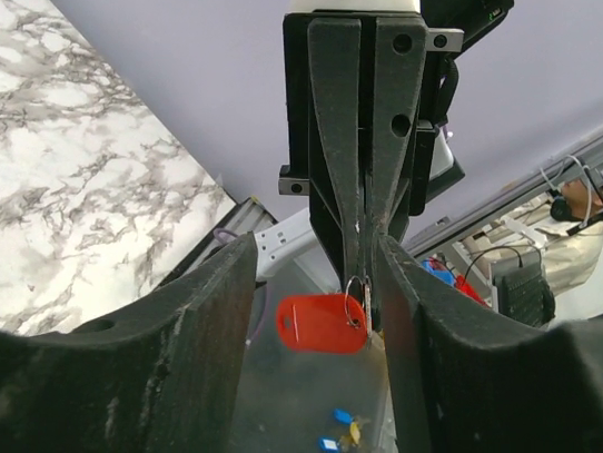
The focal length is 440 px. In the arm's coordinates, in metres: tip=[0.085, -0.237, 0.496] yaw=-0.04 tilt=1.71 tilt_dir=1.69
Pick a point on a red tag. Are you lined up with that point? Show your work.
Red tag: at (313, 322)
Spot straight below the gripper: below the image
Offset right in the image ≈ 0.021 m
Offset up in the image ≈ -0.010 m (measured in the arm's xy plane; from this camera angle, the point appears above the landing spot)
Image right, in the arm's axes = (cos(yaw), sin(yaw)) = (cos(-0.04), sin(-0.04)) = (0.999, -0.040)
Image up, in the arm's axes = (-sin(yaw), cos(yaw)) = (0.040, 0.999)
Move = offset right · image right + offset up · image up = 0.021 · (0.999, -0.040) + (-0.010) · (0.040, 0.999) = (0.021, -0.011) m
New position = tip + move = (0.085, -0.237) + (0.021, -0.011) = (0.106, -0.248) m
Distance to move = √(0.021² + (-0.011)²) = 0.024 m
Lined up (within 0.02 m)? 0.024 ≥ 0.02, so no
